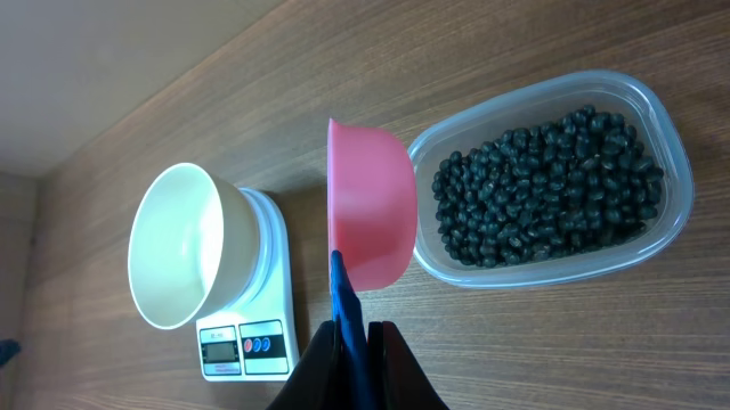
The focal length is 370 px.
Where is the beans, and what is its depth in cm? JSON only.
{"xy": [548, 188], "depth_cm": 23.4}
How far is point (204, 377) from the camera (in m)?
0.468
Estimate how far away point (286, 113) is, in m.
0.463
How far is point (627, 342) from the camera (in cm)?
24.4
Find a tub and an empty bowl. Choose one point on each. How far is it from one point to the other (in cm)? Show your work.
Tub: pixel (673, 149), depth ≈ 18.9 cm
Empty bowl: pixel (184, 244), depth ≈ 44.8 cm
Offset in the image plane ≈ 38.4 cm
Depth offset = 44.8 − 18.9 = 25.9 cm
Total distance = √(offset in the image plane² + depth offset²) = √(38.4² + 25.9²) = 46.3 cm
